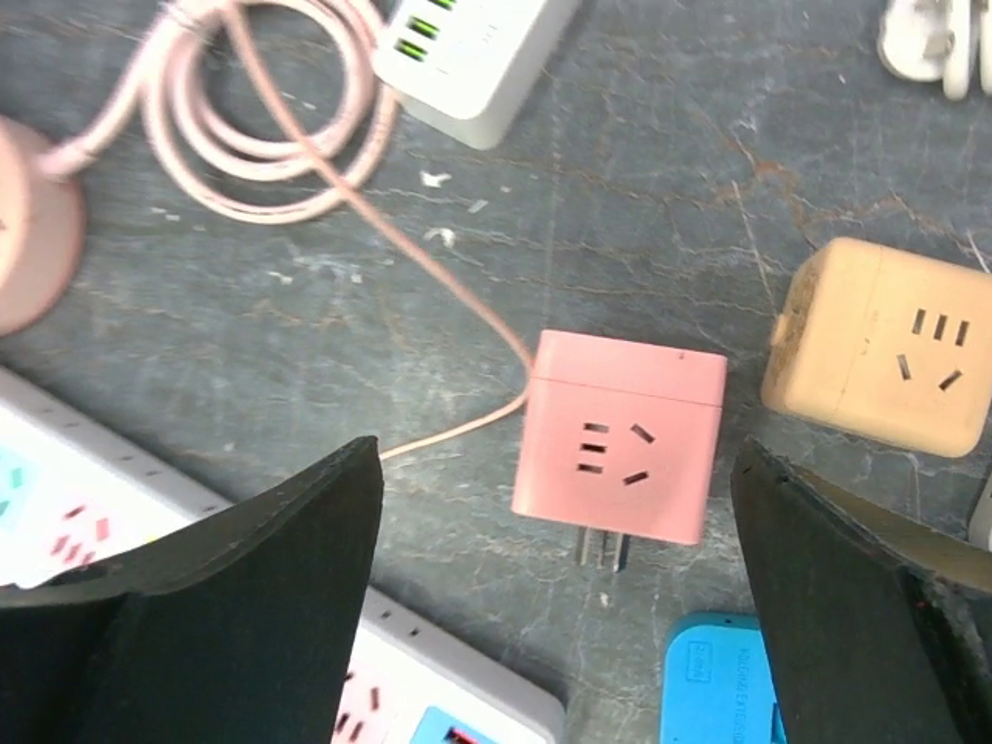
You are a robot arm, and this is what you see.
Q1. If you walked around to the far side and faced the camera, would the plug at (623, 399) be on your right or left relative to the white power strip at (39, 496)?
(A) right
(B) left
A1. B

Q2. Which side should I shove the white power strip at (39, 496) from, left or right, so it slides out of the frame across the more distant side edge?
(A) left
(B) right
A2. A

